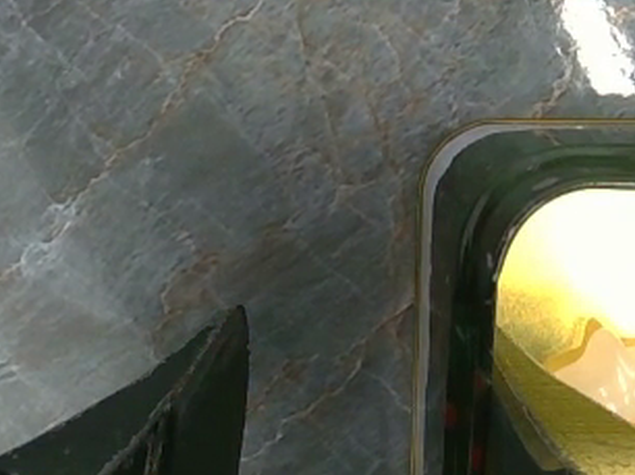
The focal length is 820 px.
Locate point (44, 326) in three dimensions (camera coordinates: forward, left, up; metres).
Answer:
(0.158, 0.052, -0.017)

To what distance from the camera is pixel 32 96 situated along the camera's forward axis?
14.7 cm

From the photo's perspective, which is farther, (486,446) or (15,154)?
(15,154)

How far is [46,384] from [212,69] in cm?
6.9

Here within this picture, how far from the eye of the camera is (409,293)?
158 millimetres

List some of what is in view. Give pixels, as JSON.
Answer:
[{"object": "gold tin", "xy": [443, 349]}]

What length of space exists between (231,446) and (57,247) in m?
0.053

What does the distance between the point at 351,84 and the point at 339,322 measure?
4.6 centimetres

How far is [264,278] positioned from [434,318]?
0.034 metres

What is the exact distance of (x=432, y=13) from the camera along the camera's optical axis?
145mm

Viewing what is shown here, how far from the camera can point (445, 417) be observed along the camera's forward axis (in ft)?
0.524

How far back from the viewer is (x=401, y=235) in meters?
0.155

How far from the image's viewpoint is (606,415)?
3.67 inches

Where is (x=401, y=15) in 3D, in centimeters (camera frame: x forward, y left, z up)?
(14.5, -1.5, 4.0)

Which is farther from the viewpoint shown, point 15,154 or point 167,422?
point 15,154

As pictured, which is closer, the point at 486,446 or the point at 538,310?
the point at 486,446

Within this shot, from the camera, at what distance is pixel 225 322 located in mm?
137

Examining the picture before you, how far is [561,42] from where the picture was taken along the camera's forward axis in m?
0.146
